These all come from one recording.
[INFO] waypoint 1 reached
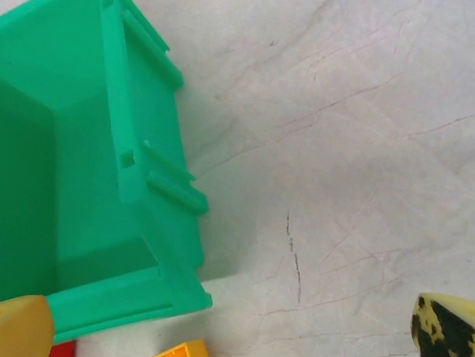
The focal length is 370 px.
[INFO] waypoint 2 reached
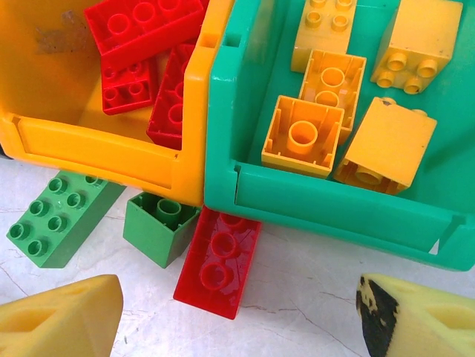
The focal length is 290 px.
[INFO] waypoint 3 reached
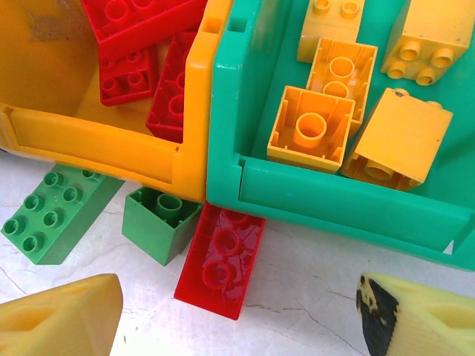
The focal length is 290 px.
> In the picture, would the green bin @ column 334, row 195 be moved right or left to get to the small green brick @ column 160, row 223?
left
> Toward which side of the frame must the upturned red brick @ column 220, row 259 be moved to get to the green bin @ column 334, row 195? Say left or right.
right
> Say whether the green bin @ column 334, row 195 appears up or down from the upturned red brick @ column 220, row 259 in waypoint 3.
up
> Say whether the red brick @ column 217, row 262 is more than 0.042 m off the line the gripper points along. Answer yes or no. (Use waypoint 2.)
no
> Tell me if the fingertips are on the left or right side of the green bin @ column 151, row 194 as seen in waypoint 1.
right
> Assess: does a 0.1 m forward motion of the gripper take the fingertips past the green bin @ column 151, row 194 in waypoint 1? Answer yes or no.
yes
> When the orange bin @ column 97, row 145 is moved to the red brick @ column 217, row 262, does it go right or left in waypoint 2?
right
